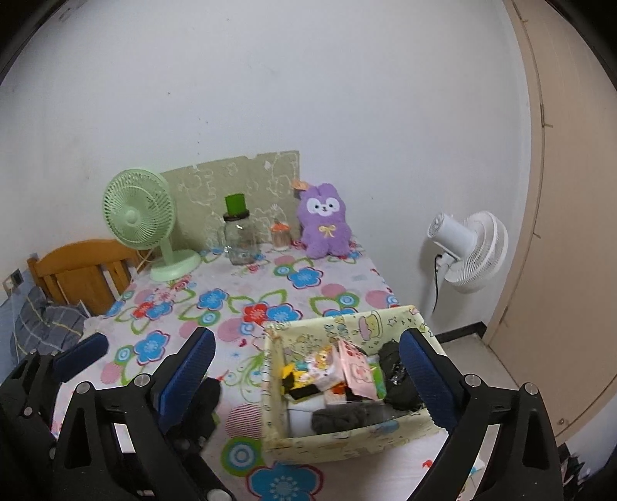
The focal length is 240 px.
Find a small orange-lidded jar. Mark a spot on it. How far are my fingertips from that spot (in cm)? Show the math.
Where the fingertips would meet: at (308, 329), depth ≈ 12.9 cm
Small orange-lidded jar: at (281, 235), depth ≈ 67.3 cm
Ahead = object depth - fingertip depth = 67.3 - 12.9 = 54.4 cm
Right of the fingertips ≈ -7.4 cm
Down from the fingertips ≈ -12.0 cm
Straight-line distance = √(ahead² + right² + down²) = √(54.4² + (-7.4)² + (-12.0)²) = 56.2 cm
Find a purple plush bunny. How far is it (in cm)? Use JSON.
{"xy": [326, 221], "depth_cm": 62.7}
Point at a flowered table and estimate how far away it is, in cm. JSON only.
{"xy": [231, 308], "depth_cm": 47.2}
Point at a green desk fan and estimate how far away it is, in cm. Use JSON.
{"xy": [142, 223], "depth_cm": 46.6}
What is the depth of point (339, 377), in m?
0.231
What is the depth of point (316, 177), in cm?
68.9
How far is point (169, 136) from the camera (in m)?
0.567
